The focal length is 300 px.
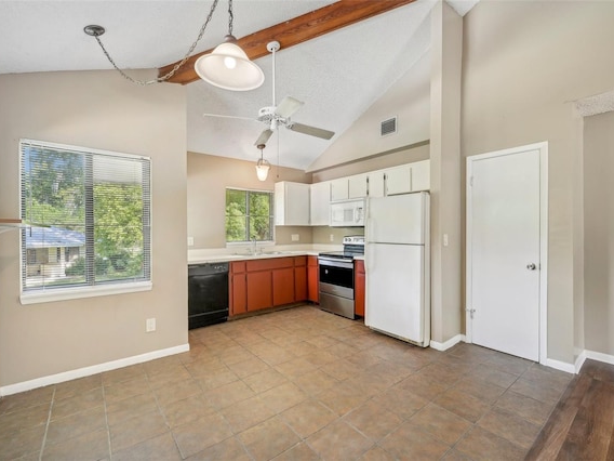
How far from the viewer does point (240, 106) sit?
4079mm

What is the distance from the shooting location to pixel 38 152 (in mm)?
2565

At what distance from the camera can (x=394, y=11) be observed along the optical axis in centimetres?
310

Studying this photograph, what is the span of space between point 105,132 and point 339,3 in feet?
8.02

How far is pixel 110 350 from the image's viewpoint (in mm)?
2843

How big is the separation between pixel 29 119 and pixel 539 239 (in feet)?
15.2

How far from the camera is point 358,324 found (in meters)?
4.05

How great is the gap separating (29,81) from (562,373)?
16.9 feet

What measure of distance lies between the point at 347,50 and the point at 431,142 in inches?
59.3

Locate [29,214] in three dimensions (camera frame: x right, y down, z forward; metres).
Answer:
(-2.26, -0.13, 2.52)

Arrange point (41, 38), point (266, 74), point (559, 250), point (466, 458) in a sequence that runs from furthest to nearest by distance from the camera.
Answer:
point (266, 74)
point (559, 250)
point (41, 38)
point (466, 458)

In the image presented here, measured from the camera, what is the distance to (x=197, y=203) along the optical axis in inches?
186

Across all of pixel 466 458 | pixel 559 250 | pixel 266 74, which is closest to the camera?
pixel 466 458

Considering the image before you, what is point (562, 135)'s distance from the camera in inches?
104

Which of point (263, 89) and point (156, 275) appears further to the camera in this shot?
point (263, 89)

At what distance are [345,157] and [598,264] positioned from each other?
11.7ft

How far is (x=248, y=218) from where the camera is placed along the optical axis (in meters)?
5.41

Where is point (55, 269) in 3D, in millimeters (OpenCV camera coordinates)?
(-2165, 340, 2657)

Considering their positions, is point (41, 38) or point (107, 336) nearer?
point (41, 38)

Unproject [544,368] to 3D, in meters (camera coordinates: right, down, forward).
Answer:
(2.21, 1.28, 2.71)

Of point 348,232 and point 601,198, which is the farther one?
point 348,232

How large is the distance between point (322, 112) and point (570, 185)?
3.21 meters

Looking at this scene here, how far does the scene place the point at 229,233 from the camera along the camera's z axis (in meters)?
5.18
